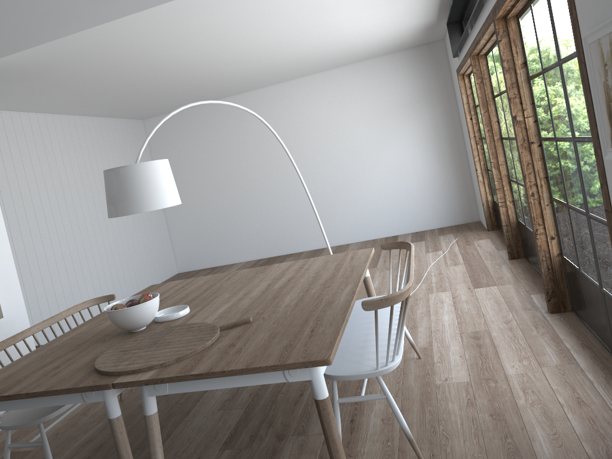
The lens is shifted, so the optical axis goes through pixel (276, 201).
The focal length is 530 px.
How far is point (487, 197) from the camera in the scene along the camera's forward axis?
7.23 metres

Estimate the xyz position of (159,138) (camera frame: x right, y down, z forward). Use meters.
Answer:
(-2.08, -1.11, 9.42)

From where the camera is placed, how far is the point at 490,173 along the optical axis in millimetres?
7004

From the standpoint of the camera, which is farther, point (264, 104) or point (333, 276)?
point (264, 104)

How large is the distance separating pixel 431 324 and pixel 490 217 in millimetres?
3557

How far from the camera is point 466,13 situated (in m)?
6.06

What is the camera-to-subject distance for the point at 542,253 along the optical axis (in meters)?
3.84

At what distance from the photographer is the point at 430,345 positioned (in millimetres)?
3786

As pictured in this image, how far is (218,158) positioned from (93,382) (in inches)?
279

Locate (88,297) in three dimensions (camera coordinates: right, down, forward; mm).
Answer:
(-2513, 1299, 7094)

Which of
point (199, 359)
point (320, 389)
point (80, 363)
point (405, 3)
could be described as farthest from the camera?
point (405, 3)

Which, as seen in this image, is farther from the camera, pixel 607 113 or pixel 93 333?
pixel 93 333

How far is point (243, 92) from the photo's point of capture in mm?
8891

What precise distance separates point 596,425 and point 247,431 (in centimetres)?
180

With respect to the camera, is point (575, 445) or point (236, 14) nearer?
point (575, 445)

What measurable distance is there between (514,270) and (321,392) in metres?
3.80

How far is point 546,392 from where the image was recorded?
2803mm

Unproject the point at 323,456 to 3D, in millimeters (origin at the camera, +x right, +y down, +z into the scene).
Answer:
(247, 1291, 2673)

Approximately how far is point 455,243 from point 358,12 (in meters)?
3.31

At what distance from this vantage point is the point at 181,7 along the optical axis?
13.4 ft

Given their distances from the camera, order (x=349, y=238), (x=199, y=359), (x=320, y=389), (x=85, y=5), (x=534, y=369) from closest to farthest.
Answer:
(x=85, y=5) < (x=320, y=389) < (x=199, y=359) < (x=534, y=369) < (x=349, y=238)

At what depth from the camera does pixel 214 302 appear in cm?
324

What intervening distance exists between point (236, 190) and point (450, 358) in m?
6.09
